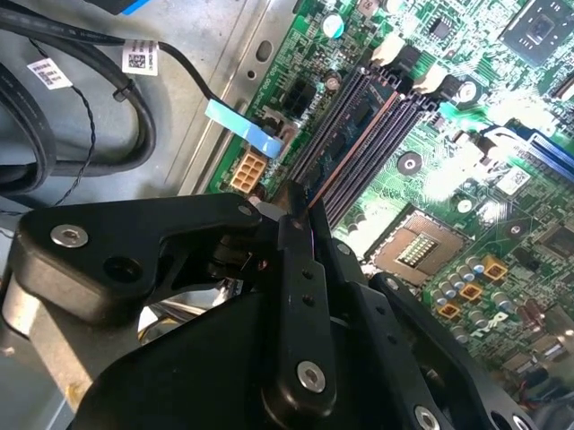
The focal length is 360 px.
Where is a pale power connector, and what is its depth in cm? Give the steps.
Pixel: (249, 169)
Opposite edges: (237, 166), (259, 178)
Apparent size = √((259 − 237)² + (178 − 166)²) = 25 px
Physical size ≈ 1.2 cm
Depth = focal length × physical size / apparent size = 360 × 1.2 / 25 = 17.3 cm
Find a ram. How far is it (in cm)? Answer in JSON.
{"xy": [352, 138], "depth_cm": 16.0}
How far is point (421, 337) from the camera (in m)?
0.098
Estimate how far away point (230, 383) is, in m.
0.063
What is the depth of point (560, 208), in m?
0.184
